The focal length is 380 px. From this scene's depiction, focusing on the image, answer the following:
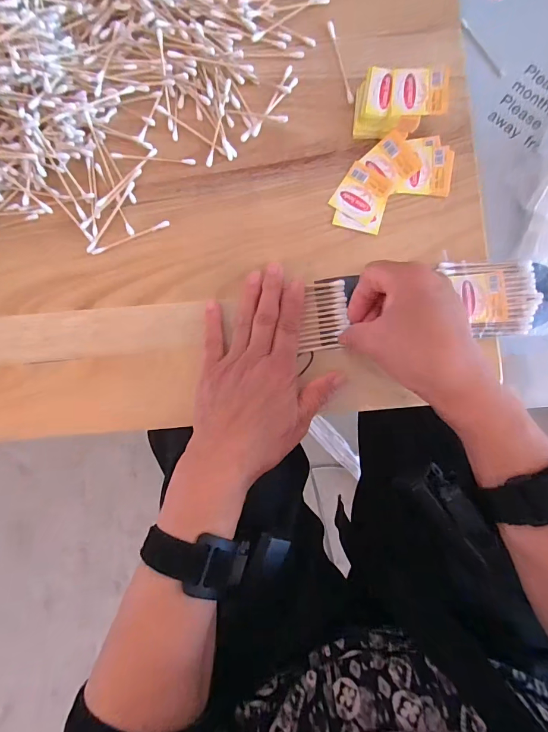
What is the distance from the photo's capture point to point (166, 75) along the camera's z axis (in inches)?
12.48

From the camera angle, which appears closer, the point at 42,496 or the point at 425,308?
the point at 425,308

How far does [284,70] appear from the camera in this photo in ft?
1.07

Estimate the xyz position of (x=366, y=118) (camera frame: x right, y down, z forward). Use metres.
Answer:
(0.076, -0.202, 0.311)

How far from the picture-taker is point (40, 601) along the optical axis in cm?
84.9

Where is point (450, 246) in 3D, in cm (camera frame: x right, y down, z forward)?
(14.8, -10.0, 31.8)

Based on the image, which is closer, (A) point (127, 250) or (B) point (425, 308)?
(B) point (425, 308)

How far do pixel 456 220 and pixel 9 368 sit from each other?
404 millimetres

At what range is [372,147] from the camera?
320 millimetres

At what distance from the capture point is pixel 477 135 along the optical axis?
0.38 metres

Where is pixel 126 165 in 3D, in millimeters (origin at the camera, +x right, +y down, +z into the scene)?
(-127, -172, 326)

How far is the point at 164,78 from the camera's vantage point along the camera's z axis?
317 mm

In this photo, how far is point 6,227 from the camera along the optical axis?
331 mm

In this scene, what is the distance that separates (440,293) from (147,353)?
23.1 cm

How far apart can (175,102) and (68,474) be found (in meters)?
0.80

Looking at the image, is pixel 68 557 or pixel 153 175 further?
pixel 68 557

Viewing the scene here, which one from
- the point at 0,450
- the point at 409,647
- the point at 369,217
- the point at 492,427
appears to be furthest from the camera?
the point at 0,450

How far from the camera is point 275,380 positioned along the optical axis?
0.922 feet

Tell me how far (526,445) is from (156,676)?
9.80 inches

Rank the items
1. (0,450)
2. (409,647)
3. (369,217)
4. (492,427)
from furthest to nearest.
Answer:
(0,450) > (369,217) > (409,647) > (492,427)

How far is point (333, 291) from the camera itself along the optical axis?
320 mm

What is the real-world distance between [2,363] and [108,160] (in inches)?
7.81

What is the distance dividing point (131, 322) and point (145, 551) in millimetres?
182
